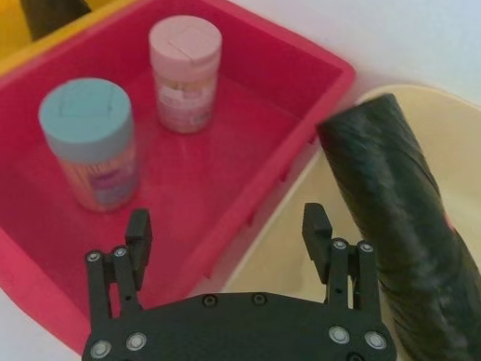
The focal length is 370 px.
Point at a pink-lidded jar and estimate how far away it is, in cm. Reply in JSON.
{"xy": [185, 42], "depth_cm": 24.5}
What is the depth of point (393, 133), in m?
0.174
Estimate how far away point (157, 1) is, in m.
0.301
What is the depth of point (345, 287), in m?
0.132
